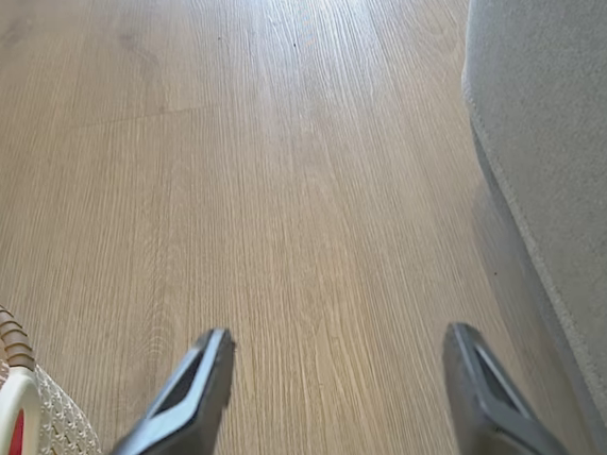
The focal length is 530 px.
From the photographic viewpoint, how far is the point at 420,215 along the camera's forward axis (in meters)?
0.473

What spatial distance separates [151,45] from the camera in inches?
27.21

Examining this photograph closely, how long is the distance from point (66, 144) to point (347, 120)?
0.307 meters

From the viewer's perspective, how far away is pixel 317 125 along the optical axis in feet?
1.841

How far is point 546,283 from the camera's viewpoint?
0.911ft

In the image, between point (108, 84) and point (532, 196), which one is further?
point (108, 84)

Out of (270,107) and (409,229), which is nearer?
(409,229)

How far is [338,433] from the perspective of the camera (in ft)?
1.201

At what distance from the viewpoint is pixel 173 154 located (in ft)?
1.851

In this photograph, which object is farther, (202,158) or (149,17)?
(149,17)

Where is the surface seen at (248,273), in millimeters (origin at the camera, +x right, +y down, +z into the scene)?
(-47, 41, 461)

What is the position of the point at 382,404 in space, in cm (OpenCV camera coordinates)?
(5.7, 12.8, 37.4)

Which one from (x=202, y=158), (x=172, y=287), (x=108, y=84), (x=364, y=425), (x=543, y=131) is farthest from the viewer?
(x=108, y=84)

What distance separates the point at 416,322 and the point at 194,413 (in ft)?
1.109

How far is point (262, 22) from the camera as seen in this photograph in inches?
27.25

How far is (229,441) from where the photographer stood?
0.374m

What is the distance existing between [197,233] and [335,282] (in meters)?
0.141

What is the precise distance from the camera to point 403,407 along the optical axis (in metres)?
0.370

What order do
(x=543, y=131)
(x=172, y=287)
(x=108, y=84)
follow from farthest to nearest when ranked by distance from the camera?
(x=108, y=84) > (x=172, y=287) > (x=543, y=131)

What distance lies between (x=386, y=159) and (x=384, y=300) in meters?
0.157

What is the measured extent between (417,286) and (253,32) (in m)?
0.415

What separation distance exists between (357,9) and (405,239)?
1.203ft

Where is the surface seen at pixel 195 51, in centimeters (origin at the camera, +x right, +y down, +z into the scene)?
(-13.2, -21.5, 67.1)
